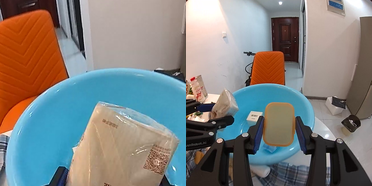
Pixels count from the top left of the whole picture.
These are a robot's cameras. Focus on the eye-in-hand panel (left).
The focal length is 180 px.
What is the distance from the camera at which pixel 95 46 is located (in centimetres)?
146.0

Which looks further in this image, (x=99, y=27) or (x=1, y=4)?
(x=1, y=4)

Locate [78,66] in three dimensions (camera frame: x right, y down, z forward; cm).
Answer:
(-18.7, -34.4, 227.0)

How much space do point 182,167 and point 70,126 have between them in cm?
21.2

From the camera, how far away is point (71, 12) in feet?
8.584

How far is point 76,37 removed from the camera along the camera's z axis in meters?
2.812

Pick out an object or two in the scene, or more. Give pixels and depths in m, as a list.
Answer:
- beige plastic-wrapped pack [123,177]: 0.091 m

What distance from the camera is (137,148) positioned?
0.309ft

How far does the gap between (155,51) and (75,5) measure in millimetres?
1420

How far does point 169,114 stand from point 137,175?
9.01 inches

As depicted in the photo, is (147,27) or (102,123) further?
(147,27)

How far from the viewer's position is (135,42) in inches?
60.31

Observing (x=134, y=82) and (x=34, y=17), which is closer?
(x=134, y=82)

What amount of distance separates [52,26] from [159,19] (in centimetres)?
106.0

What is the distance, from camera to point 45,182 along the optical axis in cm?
21.6

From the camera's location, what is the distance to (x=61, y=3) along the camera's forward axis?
304.0 cm

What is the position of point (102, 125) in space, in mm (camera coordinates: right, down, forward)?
(5, 19, 100)

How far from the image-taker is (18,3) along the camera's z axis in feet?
10.469
